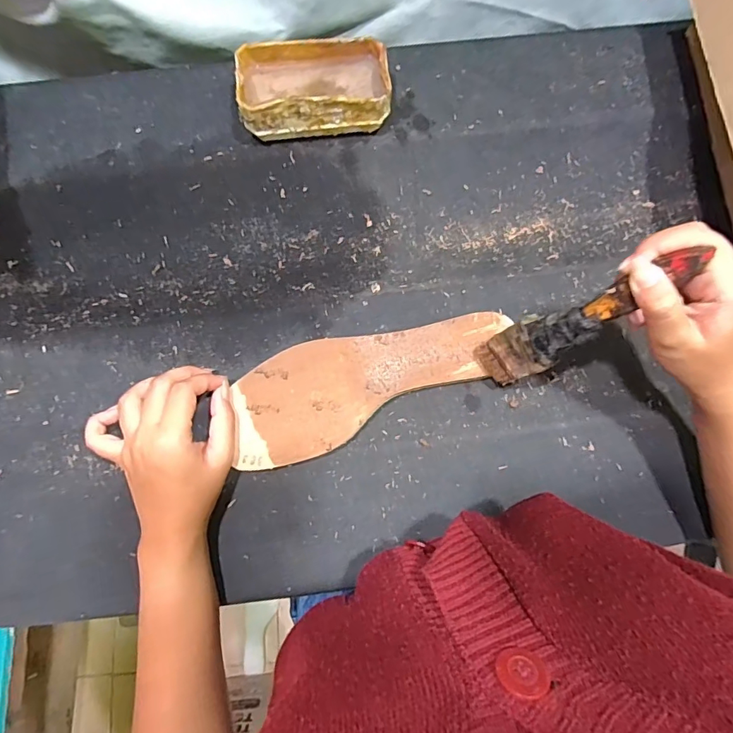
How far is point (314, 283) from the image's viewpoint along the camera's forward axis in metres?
0.402

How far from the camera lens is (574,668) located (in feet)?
0.576

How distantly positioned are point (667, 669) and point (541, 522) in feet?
0.313

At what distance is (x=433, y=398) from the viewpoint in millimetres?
372

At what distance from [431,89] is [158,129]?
0.821 ft

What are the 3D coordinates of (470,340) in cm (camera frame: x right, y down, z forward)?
(8.3, -2.1, 36.7)

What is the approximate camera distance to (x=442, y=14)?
632 mm

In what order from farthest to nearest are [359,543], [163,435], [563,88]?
[563,88]
[359,543]
[163,435]

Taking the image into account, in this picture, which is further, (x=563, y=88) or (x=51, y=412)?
(x=563, y=88)

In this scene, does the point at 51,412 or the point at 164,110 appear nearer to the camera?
the point at 51,412

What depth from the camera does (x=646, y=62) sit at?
434 millimetres

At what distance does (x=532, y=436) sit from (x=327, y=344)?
0.586 feet

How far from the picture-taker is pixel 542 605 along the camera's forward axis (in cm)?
20.0

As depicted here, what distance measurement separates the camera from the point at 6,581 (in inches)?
13.37

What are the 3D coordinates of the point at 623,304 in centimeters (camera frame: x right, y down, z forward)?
(15.1, -3.7, 27.0)

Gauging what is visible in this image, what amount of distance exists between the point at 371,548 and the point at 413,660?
149 millimetres

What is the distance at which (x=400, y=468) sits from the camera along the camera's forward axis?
1.176 ft

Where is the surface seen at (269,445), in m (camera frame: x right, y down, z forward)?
(-0.074, 0.060, 0.352)

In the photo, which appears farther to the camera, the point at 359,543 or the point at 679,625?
the point at 359,543

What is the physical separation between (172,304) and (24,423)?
14.7 centimetres

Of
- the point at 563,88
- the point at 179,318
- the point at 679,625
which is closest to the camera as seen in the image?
the point at 679,625

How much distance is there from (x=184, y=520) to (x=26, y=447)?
158 mm

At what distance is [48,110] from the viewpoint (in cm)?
41.6
